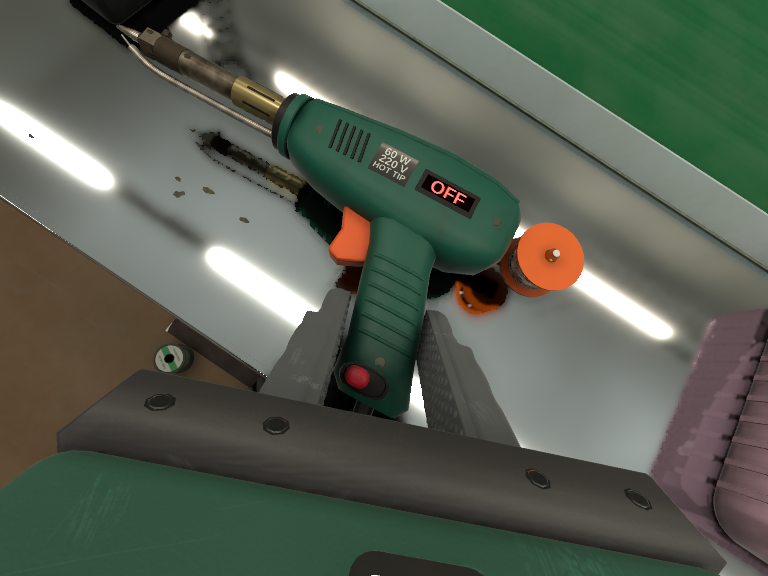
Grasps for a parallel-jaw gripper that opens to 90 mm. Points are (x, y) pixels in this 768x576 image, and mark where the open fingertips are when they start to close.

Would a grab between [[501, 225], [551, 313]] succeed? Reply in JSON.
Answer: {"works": true}

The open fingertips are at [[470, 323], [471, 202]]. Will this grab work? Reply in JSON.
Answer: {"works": false, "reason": "slips"}

